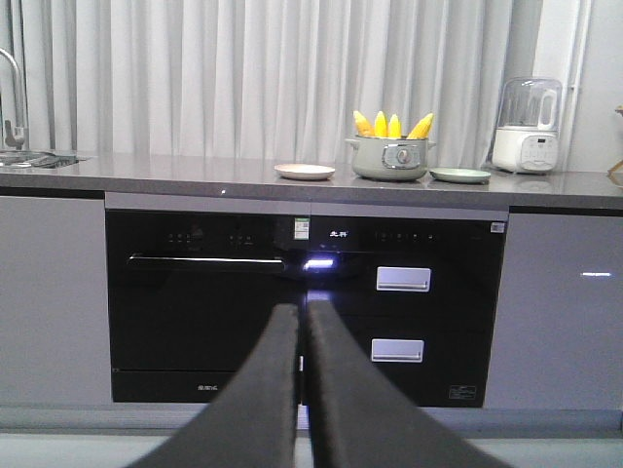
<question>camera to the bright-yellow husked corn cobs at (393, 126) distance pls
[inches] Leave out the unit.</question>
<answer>63.8</answer>
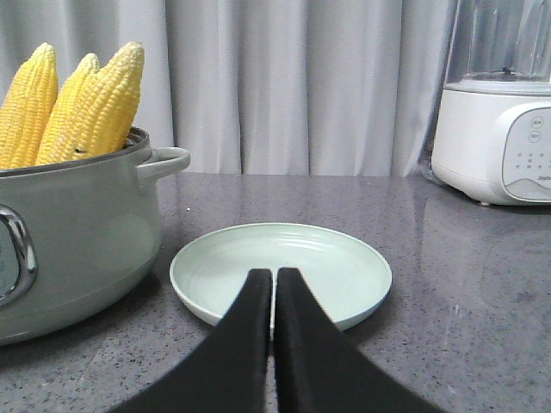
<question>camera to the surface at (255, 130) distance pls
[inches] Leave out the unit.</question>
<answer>31.1</answer>
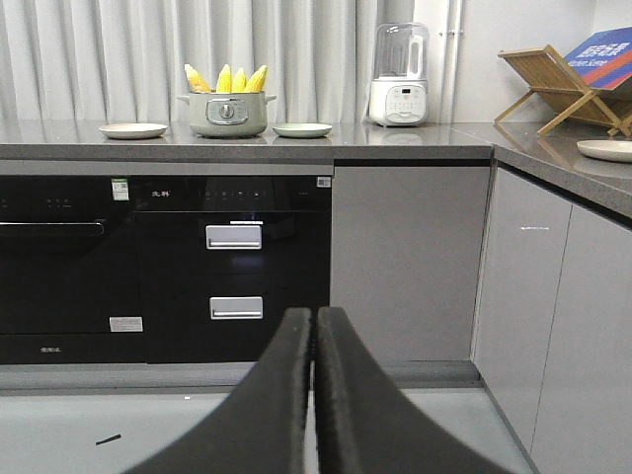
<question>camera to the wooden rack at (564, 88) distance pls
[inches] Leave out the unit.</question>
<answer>62.5</answer>
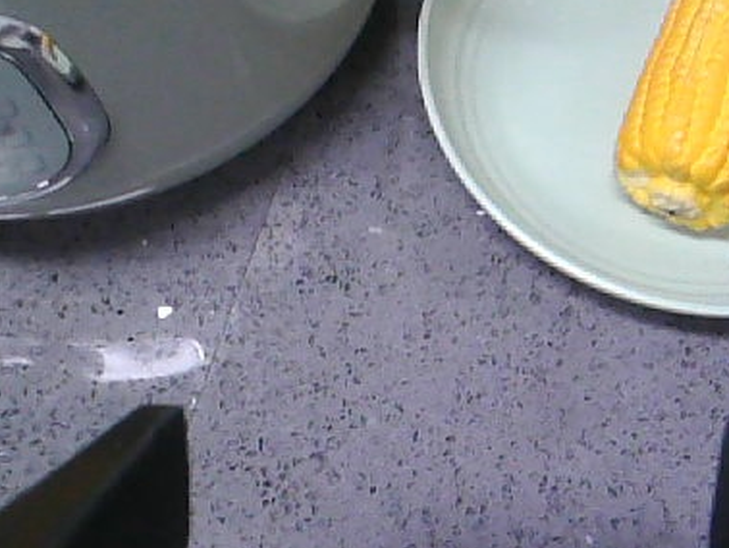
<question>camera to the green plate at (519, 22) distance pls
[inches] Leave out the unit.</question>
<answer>13.9</answer>
